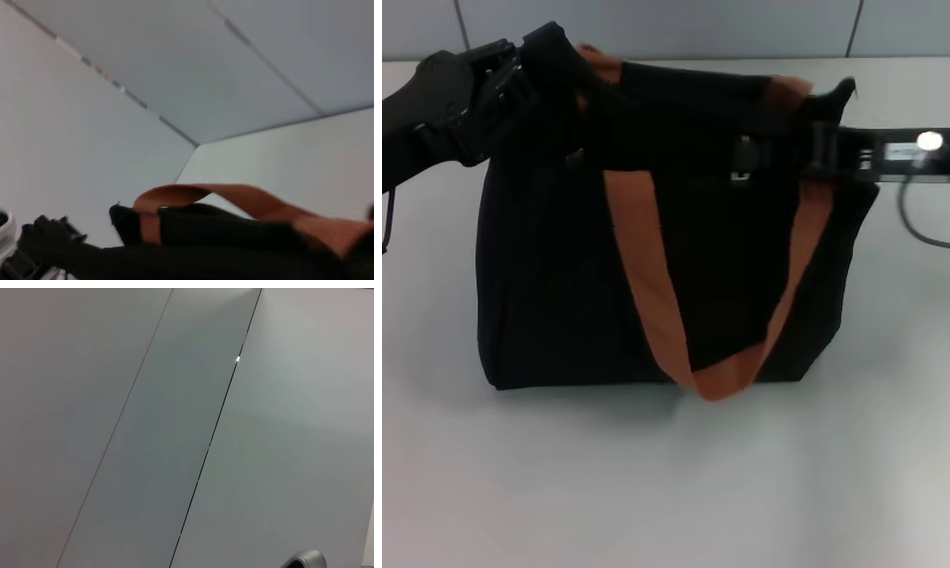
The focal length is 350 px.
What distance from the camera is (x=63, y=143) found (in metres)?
0.773

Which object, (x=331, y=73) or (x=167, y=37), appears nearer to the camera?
(x=331, y=73)

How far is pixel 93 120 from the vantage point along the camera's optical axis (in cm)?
80.5

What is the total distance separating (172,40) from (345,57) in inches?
10.59

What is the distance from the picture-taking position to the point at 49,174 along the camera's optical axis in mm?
757

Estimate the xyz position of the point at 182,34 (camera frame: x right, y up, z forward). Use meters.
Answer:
(-0.013, 0.167, 0.555)

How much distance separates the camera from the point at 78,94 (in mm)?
793

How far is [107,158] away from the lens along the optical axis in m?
0.814

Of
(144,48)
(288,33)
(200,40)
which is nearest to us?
(288,33)

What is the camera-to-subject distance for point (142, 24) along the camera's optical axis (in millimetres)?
583

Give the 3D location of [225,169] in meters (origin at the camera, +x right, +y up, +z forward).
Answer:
(0.068, -0.055, 0.685)

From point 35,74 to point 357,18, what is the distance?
24.70 inches

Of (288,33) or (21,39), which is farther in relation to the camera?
(21,39)

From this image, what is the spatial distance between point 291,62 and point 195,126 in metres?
0.355

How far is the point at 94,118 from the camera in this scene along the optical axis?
80.7cm

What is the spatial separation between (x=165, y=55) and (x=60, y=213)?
0.407 meters

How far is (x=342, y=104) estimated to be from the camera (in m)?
0.512

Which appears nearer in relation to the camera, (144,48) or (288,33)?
(288,33)

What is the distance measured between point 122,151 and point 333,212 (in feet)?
1.734

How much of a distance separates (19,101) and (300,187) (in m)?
0.580

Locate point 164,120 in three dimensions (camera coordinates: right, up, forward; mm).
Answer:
(-65, 50, 866)

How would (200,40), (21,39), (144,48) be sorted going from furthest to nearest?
(21,39)
(144,48)
(200,40)

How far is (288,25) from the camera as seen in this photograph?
43.9cm
